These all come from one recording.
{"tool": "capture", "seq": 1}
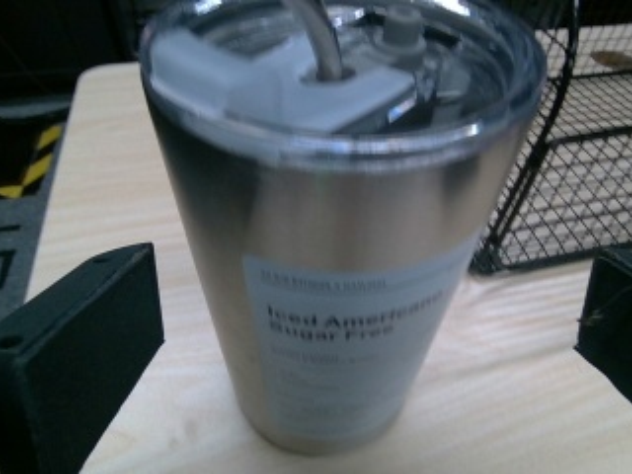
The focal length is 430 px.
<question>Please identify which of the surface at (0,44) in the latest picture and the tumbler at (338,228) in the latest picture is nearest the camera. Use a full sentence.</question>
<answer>Of the surface at (0,44) in the latest picture and the tumbler at (338,228) in the latest picture, the lower depth value goes to the tumbler at (338,228) in the latest picture.</answer>
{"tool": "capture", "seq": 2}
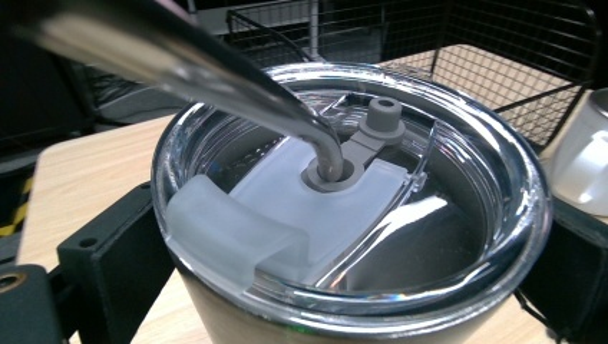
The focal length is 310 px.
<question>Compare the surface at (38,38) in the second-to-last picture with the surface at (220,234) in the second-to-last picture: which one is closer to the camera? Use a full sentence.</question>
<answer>Comparing the surface at (38,38) in the second-to-last picture and the surface at (220,234) in the second-to-last picture, the smaller distance from the camera belongs to the surface at (220,234) in the second-to-last picture.</answer>
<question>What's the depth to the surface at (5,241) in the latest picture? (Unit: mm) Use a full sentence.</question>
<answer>The surface at (5,241) in the latest picture has a depth from the camera of 1052 millimetres.</answer>
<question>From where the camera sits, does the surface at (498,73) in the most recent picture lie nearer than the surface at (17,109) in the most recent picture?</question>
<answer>yes</answer>
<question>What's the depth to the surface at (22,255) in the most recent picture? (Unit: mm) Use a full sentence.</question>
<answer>The camera is separated from the surface at (22,255) in the most recent picture by 293 millimetres.</answer>
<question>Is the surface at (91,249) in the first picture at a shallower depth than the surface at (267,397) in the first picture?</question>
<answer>no</answer>
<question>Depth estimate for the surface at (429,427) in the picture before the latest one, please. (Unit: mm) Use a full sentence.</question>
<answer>The distance between the lens and the surface at (429,427) in the picture before the latest one is 199 millimetres.</answer>
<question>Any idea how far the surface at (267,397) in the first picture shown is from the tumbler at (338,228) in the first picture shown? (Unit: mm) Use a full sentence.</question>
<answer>The surface at (267,397) in the first picture shown and the tumbler at (338,228) in the first picture shown sit about 94 millimetres from each other.</answer>
